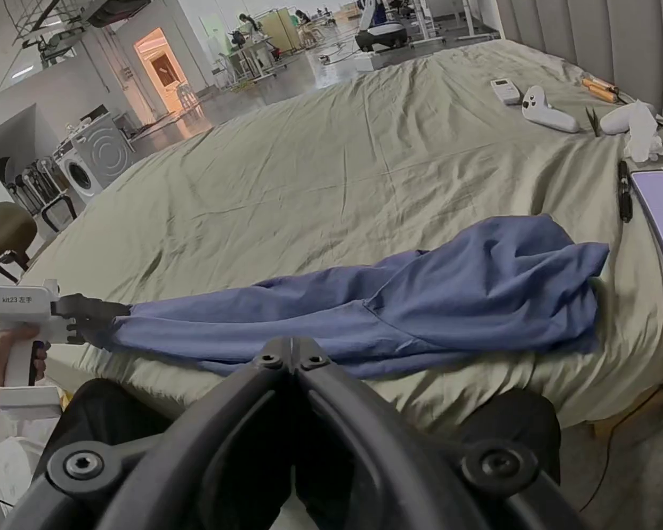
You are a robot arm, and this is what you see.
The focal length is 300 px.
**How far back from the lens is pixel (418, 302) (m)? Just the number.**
0.271

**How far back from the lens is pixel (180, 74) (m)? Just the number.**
5.725

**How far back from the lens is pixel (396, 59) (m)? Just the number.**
2.837

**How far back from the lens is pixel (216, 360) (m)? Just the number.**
0.315

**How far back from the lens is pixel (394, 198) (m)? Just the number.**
0.432

